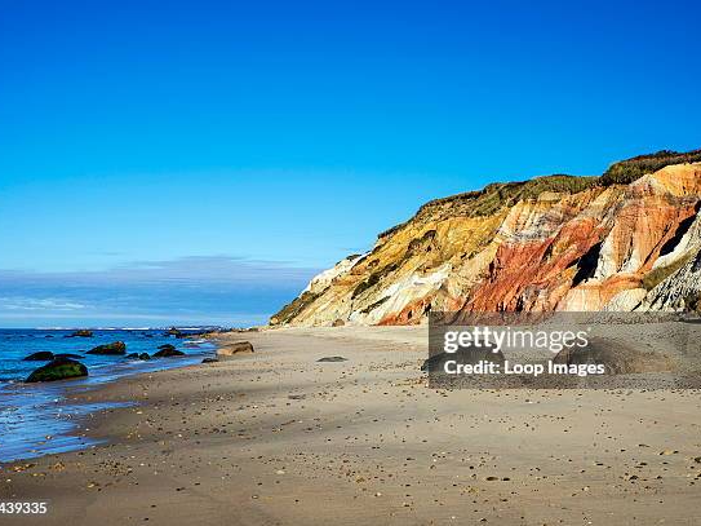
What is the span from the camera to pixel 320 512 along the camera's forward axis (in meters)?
7.32

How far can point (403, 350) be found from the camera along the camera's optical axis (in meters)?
32.9

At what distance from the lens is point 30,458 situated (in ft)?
36.8

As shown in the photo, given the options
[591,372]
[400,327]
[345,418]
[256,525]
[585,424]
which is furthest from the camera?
[400,327]

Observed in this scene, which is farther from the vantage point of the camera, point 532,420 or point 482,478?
point 532,420

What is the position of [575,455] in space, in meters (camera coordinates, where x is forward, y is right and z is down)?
(9.25, 3.04, 2.61)

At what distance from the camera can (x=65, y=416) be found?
16447 mm

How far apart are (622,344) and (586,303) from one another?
2618cm

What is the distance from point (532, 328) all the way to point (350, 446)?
2137 centimetres

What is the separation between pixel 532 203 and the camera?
6881 cm

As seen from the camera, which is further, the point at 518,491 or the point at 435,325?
the point at 435,325

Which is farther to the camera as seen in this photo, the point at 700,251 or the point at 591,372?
the point at 700,251

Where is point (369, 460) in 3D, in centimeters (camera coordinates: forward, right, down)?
(965, 27, 278)

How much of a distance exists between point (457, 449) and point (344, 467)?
183cm

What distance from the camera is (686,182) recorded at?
49903 millimetres

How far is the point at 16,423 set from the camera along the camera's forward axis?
51.1 feet

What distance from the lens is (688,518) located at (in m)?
6.49

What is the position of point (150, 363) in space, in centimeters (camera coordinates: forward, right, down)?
(3934, -1145, 577)

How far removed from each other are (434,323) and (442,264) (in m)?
15.5

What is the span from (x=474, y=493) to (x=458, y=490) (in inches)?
8.0

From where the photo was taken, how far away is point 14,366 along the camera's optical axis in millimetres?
41337

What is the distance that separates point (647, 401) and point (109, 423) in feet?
36.8

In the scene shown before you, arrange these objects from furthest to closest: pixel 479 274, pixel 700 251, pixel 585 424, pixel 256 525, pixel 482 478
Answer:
pixel 479 274 > pixel 700 251 > pixel 585 424 > pixel 482 478 > pixel 256 525
